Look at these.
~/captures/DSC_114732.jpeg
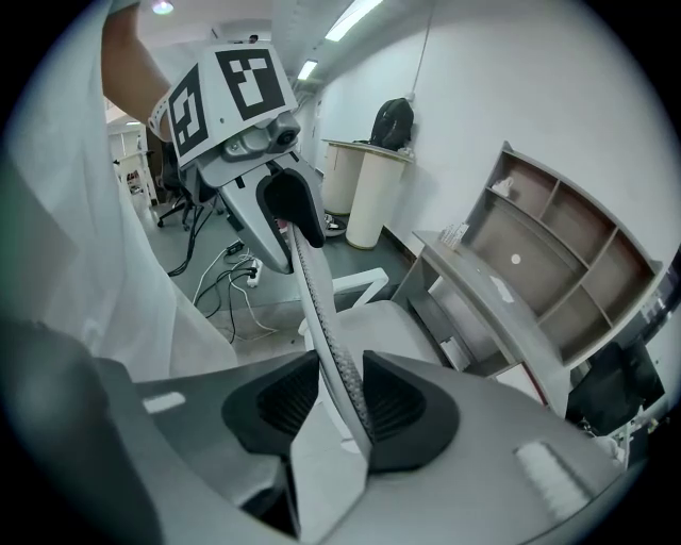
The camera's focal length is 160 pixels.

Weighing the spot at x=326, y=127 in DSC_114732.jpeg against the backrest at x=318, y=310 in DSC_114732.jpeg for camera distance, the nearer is the backrest at x=318, y=310 in DSC_114732.jpeg.
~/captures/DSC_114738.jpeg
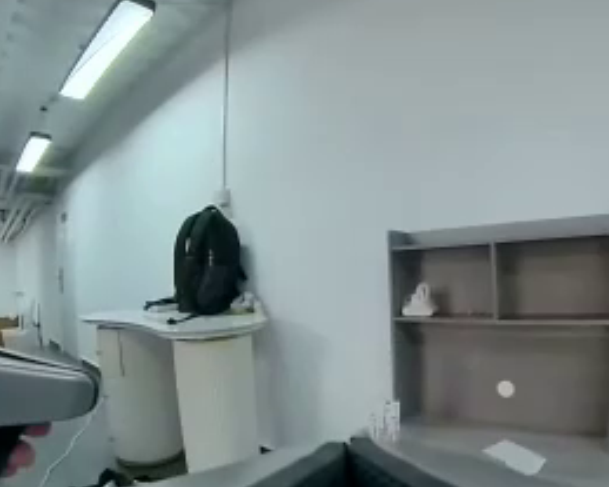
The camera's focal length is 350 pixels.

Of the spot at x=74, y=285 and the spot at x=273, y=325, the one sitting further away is the spot at x=74, y=285.
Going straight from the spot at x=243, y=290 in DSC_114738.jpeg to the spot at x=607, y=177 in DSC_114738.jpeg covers 147.8 centimetres.
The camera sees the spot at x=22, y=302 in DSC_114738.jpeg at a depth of 497.8 centimetres.
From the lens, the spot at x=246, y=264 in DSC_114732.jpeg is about 92.1 centimetres away.
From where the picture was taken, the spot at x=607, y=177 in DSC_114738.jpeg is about 74.6 centimetres away.
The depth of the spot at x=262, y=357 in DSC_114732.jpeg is 82.8 centimetres.
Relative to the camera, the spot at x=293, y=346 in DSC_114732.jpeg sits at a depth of 92.0 centimetres.
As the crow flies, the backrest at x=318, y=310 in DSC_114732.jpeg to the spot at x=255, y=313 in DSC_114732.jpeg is 81.0 centimetres.
